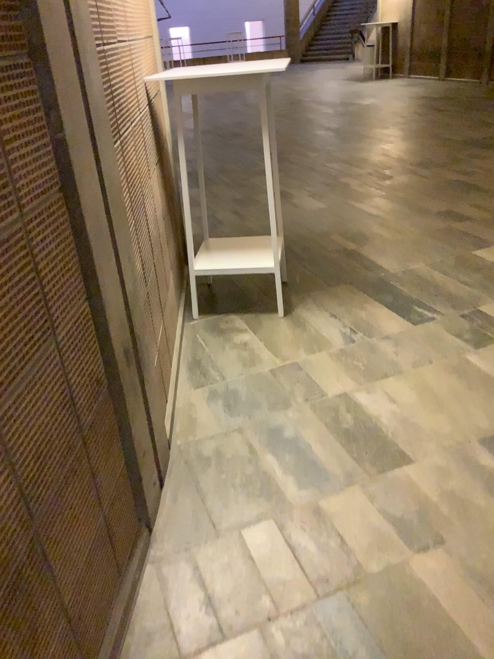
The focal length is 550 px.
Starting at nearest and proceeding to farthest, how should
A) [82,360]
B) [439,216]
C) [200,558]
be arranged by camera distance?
[82,360]
[200,558]
[439,216]

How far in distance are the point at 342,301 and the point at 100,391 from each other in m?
1.86

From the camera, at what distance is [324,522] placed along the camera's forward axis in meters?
1.67

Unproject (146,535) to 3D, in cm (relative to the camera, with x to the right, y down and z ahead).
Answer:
(-29, 63, 161)

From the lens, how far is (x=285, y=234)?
3930 mm

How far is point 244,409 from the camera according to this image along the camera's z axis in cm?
219

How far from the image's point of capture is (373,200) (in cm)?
443

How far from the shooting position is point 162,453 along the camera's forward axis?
1976 mm

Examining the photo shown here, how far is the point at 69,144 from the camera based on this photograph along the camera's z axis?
3.88 ft

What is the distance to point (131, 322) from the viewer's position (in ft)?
5.25

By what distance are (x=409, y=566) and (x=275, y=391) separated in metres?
0.92

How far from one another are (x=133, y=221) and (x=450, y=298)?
1802 mm

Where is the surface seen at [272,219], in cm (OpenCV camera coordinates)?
(14, -56, 294)

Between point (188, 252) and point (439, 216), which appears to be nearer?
point (188, 252)

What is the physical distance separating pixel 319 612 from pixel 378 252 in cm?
253

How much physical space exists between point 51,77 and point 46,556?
37.4 inches

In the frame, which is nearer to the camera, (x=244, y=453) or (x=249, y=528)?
(x=249, y=528)

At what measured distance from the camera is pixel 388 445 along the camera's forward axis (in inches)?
76.5

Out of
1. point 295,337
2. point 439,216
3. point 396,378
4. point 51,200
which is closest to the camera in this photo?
point 51,200

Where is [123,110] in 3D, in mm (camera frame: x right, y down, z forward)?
(-408, -706, 1821)

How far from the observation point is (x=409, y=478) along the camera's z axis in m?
1.79

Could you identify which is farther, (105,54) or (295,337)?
(295,337)

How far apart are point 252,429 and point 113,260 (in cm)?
91
